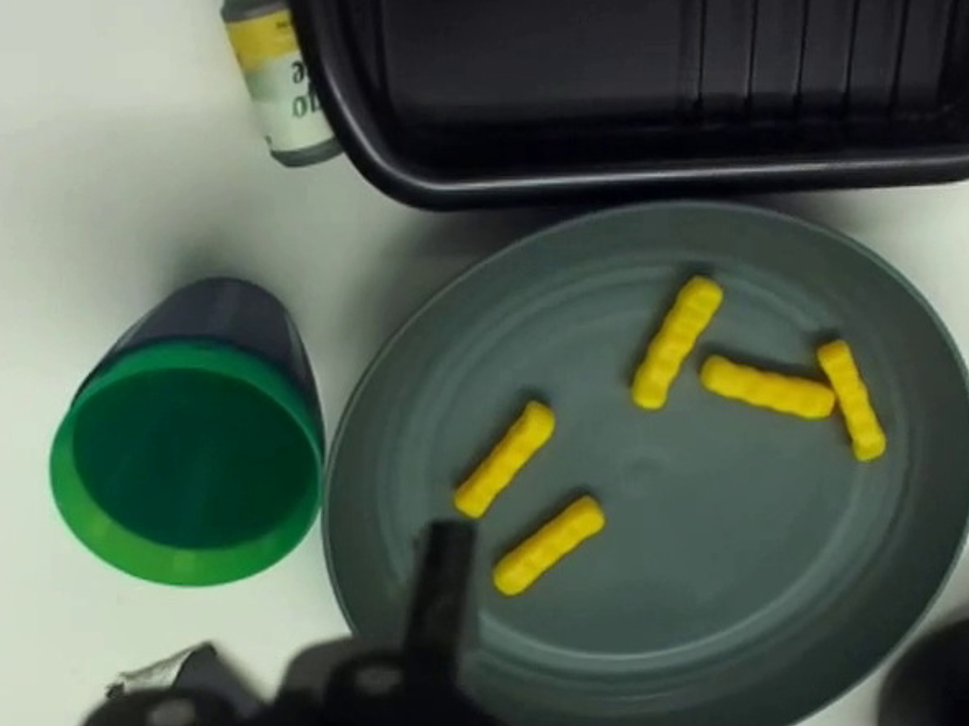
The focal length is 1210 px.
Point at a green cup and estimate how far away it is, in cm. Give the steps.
Location: (188, 560)
Edge pixels: (115, 344), (289, 553)
Apparent size = sqrt((289 - 115)**2 + (553 - 344)**2) = 272 px
Actual size ~ 8.6 cm
Distance from the camera = focal length * actual size / apparent size = 1210 * 8.6 / 272 = 38.3 cm
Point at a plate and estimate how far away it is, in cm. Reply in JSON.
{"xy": [670, 639], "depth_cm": 52.5}
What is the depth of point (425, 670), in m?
0.12
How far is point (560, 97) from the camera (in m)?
0.41
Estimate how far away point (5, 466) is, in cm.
46.3
